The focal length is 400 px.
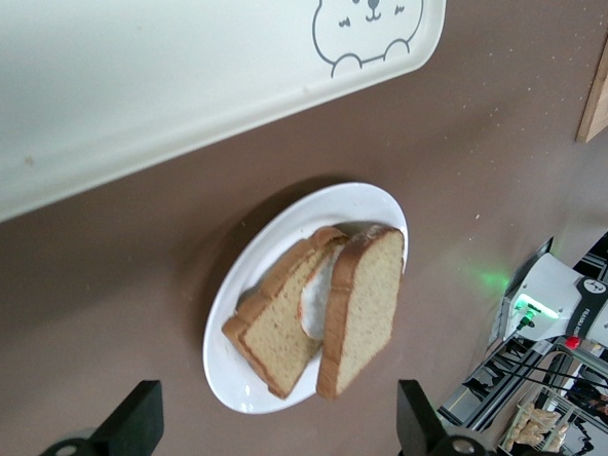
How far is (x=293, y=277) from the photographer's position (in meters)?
0.318

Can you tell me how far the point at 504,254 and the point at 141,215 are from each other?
2.120 ft

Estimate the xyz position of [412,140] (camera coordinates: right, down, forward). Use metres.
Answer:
(0.105, -0.085, 0.385)

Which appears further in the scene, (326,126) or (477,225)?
(477,225)

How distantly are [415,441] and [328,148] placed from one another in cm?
23.7

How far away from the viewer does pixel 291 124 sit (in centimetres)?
28.4

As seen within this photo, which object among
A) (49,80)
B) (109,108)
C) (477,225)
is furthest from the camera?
(477,225)

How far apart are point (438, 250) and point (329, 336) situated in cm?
25.4

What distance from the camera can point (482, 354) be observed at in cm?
88.6

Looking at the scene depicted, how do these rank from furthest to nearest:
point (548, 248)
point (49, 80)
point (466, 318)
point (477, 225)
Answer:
1. point (548, 248)
2. point (466, 318)
3. point (477, 225)
4. point (49, 80)

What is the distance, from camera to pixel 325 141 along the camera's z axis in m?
0.312

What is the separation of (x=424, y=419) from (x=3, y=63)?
216mm

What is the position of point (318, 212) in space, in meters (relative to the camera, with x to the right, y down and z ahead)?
(0.012, -0.013, 0.318)

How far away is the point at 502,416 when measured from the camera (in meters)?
1.493

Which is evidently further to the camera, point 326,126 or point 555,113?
point 555,113

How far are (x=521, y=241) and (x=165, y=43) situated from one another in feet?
2.346

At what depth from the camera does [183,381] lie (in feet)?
1.043

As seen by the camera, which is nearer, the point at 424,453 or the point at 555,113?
the point at 424,453

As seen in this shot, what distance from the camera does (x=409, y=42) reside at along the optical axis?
0.323m

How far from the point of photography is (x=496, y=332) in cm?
88.6

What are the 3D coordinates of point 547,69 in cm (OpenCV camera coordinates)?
(31.3, -20.4, 50.9)

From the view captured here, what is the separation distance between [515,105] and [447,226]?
170mm

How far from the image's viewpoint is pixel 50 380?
0.798ft
